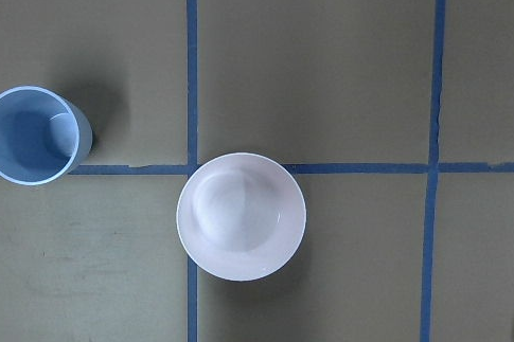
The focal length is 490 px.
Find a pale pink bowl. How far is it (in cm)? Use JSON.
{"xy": [242, 214], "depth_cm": 49.1}
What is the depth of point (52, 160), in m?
0.483
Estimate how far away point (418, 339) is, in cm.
50.4
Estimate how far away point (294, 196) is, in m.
0.456
